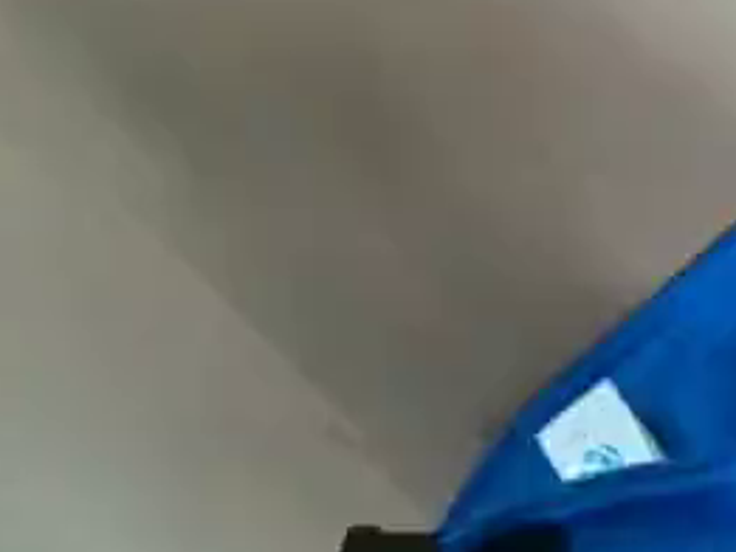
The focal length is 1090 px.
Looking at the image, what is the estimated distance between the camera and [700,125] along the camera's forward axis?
199 mm

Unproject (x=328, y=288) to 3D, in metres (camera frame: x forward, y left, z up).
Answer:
(0.232, 0.007, -0.002)

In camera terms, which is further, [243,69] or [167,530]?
[167,530]

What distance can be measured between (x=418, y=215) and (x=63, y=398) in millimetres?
95

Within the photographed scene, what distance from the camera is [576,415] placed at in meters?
0.223

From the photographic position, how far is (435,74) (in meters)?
0.209

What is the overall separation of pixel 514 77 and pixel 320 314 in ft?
0.216

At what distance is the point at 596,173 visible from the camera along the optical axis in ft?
0.682

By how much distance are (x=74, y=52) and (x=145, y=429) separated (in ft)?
0.280

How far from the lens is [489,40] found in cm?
20.4

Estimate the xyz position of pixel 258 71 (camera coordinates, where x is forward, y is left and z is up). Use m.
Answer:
(0.218, 0.021, 0.040)

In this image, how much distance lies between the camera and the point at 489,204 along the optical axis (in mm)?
216

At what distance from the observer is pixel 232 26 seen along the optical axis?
21.6 cm

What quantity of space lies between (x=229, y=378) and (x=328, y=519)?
4.0cm

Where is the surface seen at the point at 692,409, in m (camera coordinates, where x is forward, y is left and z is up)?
(0.215, -0.066, -0.027)

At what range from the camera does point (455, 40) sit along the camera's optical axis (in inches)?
8.10

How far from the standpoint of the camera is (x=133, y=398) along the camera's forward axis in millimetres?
254

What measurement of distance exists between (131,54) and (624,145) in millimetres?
99

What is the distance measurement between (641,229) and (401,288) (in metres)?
0.051
